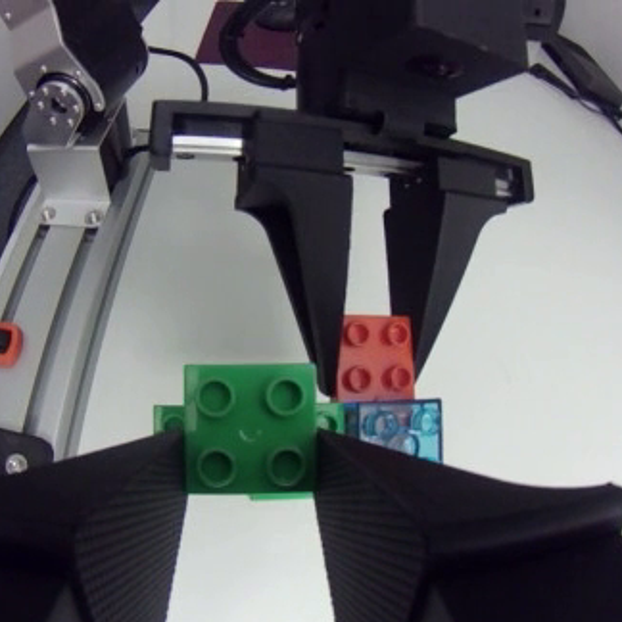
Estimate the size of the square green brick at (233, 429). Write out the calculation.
Real size ≈ 3.1 cm
Endpoints: (185, 429), (315, 429)
Apparent size = 315 − 185 = 130 px
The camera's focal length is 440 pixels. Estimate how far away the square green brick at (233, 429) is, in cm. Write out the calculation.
Distance from the camera = focal length × real size / apparent size = 440 × 3.1 / 130 = 10.5 cm
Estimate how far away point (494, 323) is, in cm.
33.8
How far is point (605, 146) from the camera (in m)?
0.54
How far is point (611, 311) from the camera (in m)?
0.36
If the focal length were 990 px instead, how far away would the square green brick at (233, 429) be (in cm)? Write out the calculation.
Distance from the camera = focal length × real size / apparent size = 990 × 3.1 / 130 = 23.6 cm
